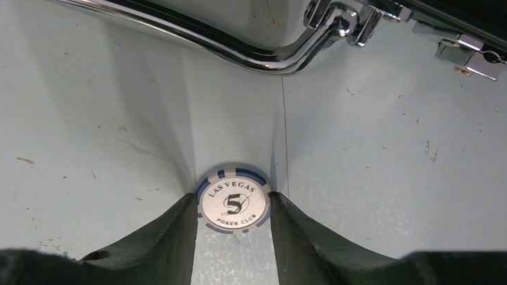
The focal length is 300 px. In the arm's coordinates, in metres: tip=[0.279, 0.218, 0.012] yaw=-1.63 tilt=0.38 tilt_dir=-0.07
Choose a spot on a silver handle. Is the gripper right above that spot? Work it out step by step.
Silver handle: pixel (331, 19)
Spot straight below the gripper: (233, 198)
Gap right in the picture ≈ 0.027 m
Gap up in the picture ≈ 0.083 m
Picture right, in the arm's axes = (cos(yaw), sin(yaw)) = (cos(-1.63), sin(-1.63)) = (-0.059, -0.998)
Picture up, in the arm's axes = (-sin(yaw), cos(yaw)) = (0.998, -0.059)
Move = gap right × picture right + gap up × picture up = 0.027 × (-0.059, -0.998) + 0.083 × (0.998, -0.059) = (0.081, -0.032) m
Goal = tip + move = (0.279, 0.218) + (0.081, -0.032) = (0.360, 0.186) m
Distance to move = √(0.081² + (-0.032)²) = 0.087 m
Lined up (within 0.02 m)? 0.087 ≥ 0.02, so no
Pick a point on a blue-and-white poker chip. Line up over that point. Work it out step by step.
Blue-and-white poker chip: pixel (235, 190)
Spot straight below the gripper: (233, 198)
Gap right in the picture ≈ 0.001 m
Gap up in the picture ≈ 0.005 m
Picture right, in the arm's axes = (cos(yaw), sin(yaw)) = (cos(-1.63), sin(-1.63)) = (-0.059, -0.998)
Picture up, in the arm's axes = (-sin(yaw), cos(yaw)) = (0.998, -0.059)
Move = gap right × picture right + gap up × picture up = 0.001 × (-0.059, -0.998) + 0.005 × (0.998, -0.059) = (0.005, -0.001) m
Goal = tip + move = (0.279, 0.218) + (0.005, -0.001) = (0.284, 0.217) m
Distance to move = √(0.005² + (-0.001)²) = 0.005 m
Lined up before the move (within 0.02 m)? 0.005 < 0.02, so yes
